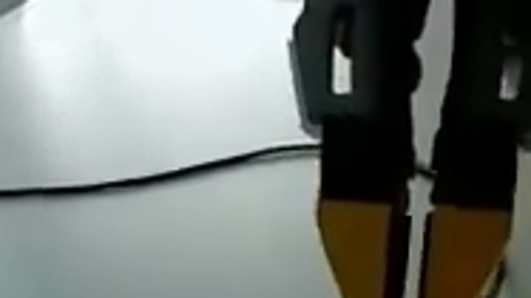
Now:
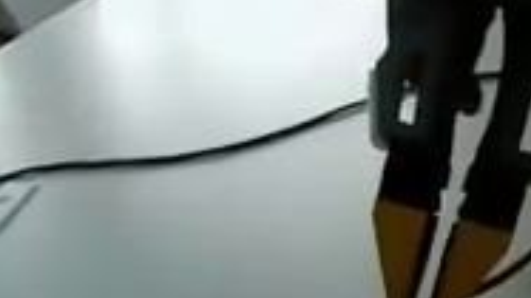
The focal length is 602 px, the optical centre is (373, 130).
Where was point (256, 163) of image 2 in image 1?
[183, 193]
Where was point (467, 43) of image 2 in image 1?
moved
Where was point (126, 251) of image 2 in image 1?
[49, 282]
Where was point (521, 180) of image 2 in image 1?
moved
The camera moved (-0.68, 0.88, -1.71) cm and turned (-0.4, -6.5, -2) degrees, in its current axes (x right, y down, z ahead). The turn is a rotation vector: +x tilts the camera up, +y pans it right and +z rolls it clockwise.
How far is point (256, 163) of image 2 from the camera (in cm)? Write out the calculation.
Match in image 1: (183, 193)
Lens distortion: too large to triangulate
Depth ≈ 55.5 cm
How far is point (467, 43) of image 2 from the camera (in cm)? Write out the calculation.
Match in image 1: it moved, so can't triangulate
Depth ≈ 22.1 cm
